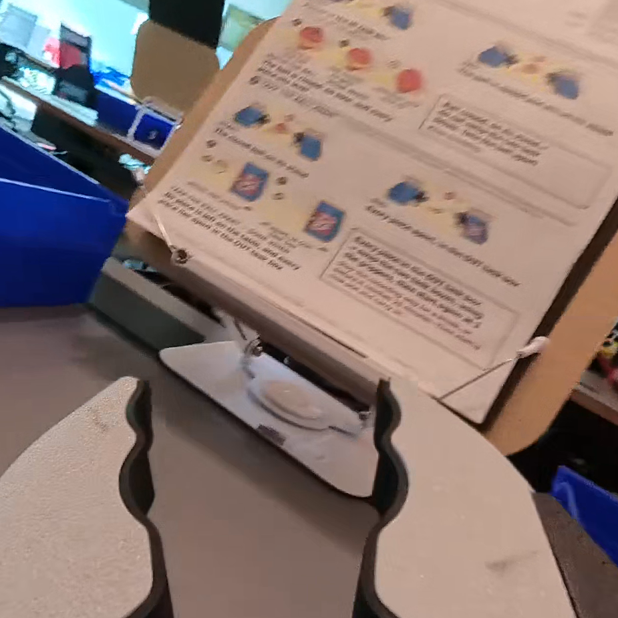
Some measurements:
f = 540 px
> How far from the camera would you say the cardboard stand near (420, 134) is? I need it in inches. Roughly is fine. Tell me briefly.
About 17 inches.
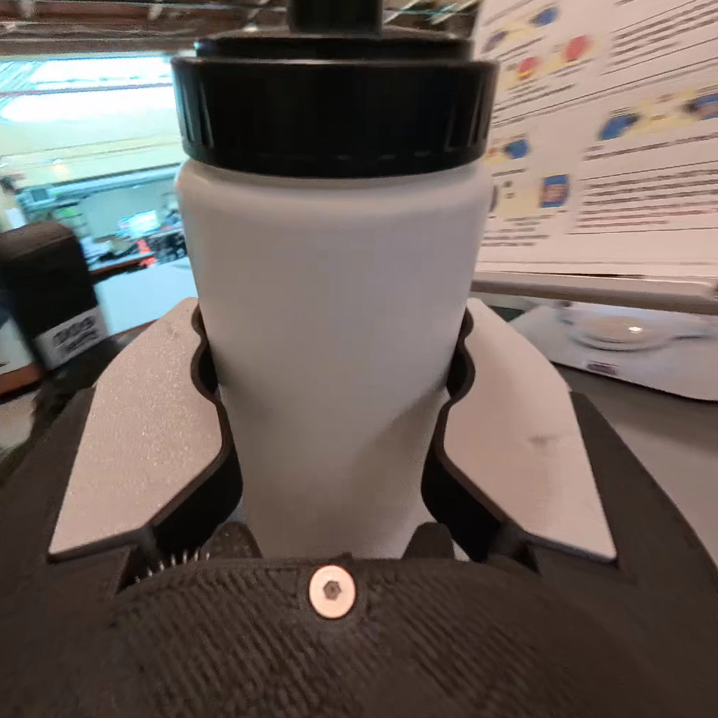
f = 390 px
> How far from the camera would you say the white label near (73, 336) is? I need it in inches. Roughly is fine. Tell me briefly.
About 9 inches.
